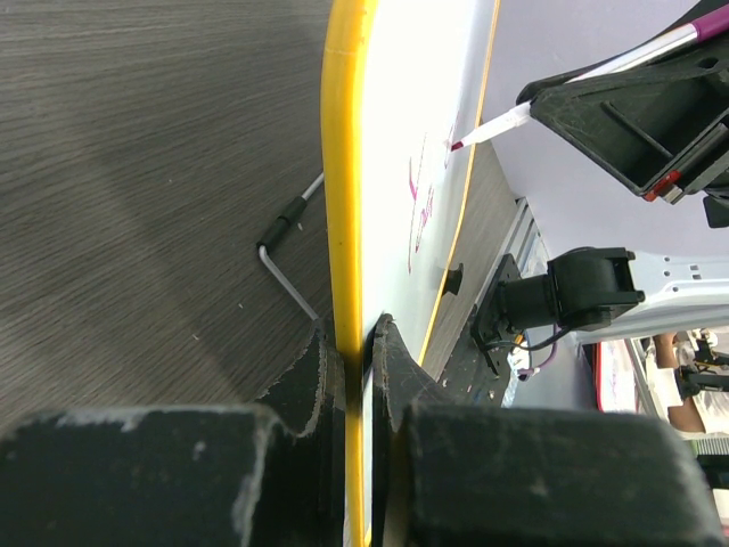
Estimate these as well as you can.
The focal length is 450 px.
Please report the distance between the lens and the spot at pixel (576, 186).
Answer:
about 74.4cm
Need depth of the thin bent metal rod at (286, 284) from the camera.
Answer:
about 28.8cm
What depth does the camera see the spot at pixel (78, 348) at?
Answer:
about 18.6cm
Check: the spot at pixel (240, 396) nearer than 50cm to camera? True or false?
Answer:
true
